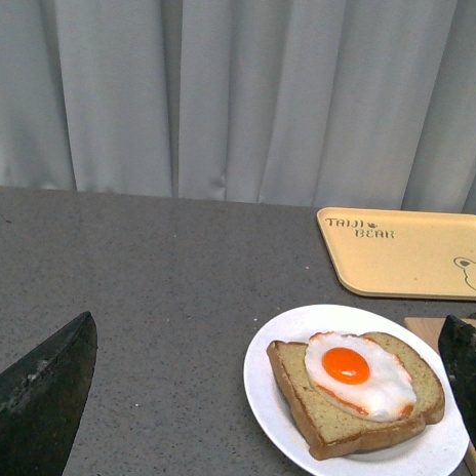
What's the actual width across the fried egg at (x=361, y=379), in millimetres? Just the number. 93
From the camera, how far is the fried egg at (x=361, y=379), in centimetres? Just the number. 33.9
